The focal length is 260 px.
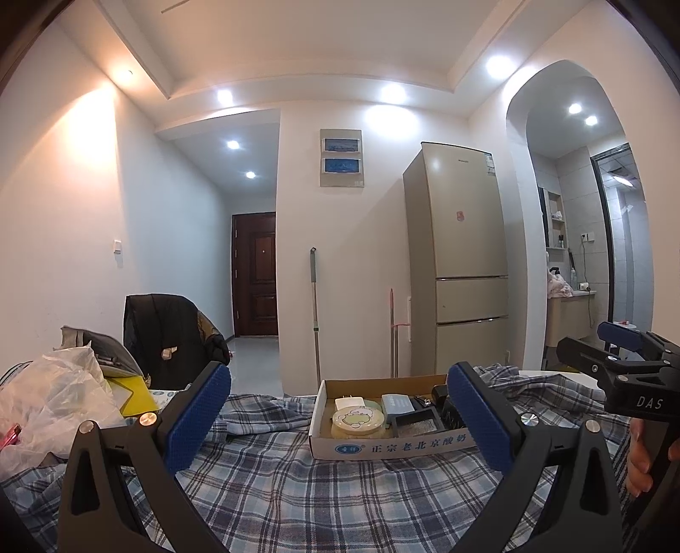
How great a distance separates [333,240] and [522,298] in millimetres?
1426

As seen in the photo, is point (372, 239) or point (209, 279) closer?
point (372, 239)

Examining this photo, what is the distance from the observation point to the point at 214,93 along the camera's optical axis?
4.909ft

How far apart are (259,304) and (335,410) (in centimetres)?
416.2

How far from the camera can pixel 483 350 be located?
138.5cm

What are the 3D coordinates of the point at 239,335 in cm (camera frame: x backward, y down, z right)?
(-432.5, 84.9, -177.7)

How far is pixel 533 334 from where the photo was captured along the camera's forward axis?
1.489 metres

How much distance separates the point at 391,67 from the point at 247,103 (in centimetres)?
123.3

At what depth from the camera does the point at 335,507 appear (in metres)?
0.197

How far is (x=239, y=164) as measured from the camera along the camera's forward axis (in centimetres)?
292.7

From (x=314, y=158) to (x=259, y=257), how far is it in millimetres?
2844

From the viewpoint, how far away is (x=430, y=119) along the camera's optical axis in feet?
6.114

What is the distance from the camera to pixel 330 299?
71.04 inches

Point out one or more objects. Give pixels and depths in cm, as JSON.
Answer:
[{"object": "cardboard box", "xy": [395, 444], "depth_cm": 27.5}, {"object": "round tin", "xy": [356, 418], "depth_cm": 31.1}]

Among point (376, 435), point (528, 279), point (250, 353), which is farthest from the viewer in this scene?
point (250, 353)

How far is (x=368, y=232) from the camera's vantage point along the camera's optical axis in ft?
5.989

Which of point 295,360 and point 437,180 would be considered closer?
point 437,180

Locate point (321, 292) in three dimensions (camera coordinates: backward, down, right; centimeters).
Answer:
(-180.2, 3.3, -12.3)
